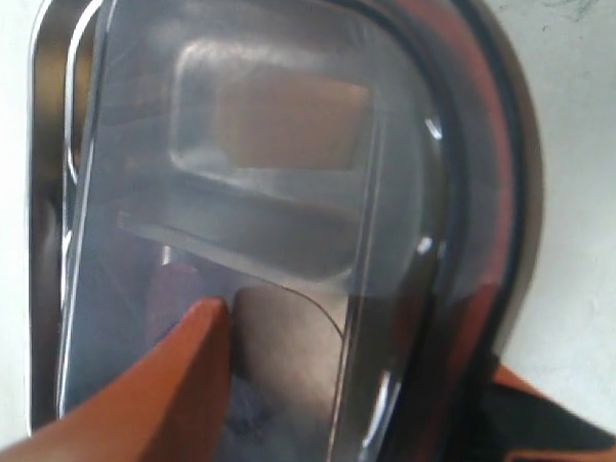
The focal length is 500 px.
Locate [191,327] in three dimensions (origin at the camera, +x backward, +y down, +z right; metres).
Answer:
(-0.100, 0.019, -0.023)

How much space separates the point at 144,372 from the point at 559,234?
0.417 feet

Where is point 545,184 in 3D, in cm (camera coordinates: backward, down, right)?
(-15.5, -1.4, 7.3)

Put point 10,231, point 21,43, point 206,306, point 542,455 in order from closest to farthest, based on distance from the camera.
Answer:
point 542,455 → point 206,306 → point 21,43 → point 10,231

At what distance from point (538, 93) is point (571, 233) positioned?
43mm

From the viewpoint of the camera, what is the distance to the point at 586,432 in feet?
0.224

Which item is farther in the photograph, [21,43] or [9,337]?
[9,337]

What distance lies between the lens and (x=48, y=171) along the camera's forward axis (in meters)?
0.201

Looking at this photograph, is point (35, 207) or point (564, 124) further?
point (35, 207)

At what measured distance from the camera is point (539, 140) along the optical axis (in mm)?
153

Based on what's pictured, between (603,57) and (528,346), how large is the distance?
0.297ft

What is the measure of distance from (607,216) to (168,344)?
0.127m

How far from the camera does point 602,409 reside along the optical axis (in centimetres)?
15.8

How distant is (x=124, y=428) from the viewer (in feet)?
0.227

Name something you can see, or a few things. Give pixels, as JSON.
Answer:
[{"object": "translucent lid", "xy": [293, 185]}]

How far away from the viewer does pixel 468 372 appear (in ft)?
0.279

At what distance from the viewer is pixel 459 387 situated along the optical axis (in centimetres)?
8.4

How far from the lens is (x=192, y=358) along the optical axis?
89 mm
